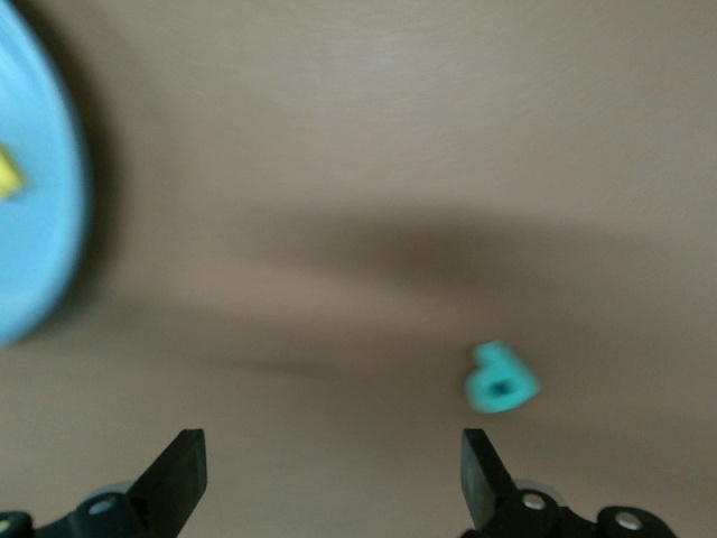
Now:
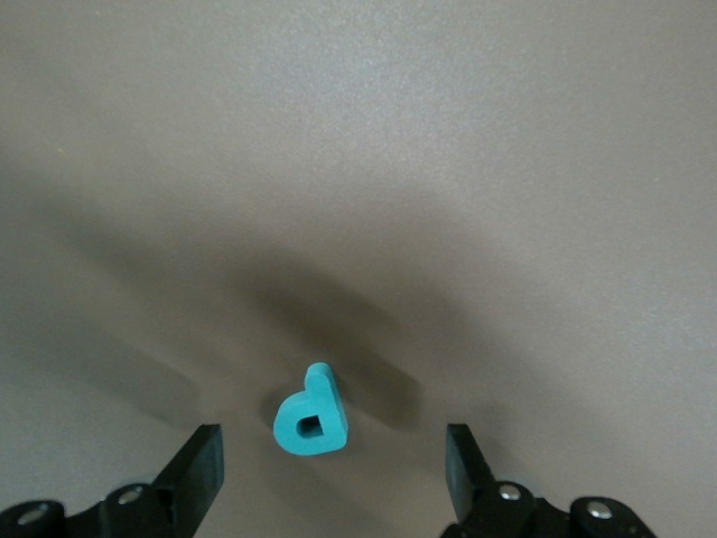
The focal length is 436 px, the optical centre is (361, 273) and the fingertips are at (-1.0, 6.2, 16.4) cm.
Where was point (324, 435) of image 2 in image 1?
[518, 390]
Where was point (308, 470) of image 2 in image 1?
[518, 418]
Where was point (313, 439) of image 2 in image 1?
[509, 396]
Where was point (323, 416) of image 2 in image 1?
[511, 378]
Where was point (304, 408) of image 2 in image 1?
[487, 378]
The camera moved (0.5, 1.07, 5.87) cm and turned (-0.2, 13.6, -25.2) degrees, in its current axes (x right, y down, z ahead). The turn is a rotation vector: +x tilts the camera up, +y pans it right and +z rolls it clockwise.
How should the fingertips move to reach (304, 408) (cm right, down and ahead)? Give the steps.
In image 1: (487, 378)
Lens distortion: small
With the camera's turn undone = (487, 378) rotated by (0.2, -13.6, 25.2) degrees = (329, 394)
Shift in x = 329 − 304 = 25 px
Pixels from centre = 329 − 361 = -32 px
Depth = (focal length × move right − pixels from centre × move ahead) ÷ shift = (436 × 0.5 − (-32) × 5.87) ÷ 25 = (218 − (-187.84)) ÷ 25 = 405.84 ÷ 25 = 16.2 cm
Right of the camera = (x − centre x) × depth ÷ focal length = (304 − 361) × 16.2 ÷ 436 = -2.1 cm
Down from the camera = (y − centre y) × depth ÷ focal length = (408 − 273) × 16.2 ÷ 436 = 5.0 cm
From the fingertips = (right, down, depth) − fingertips = (-2.1, 5.0, 16.2) − (-1.0, 6.2, 16.4) = (-1.1, -1.2, -0.2) cm
Is that point where the fingertips would close? maybe
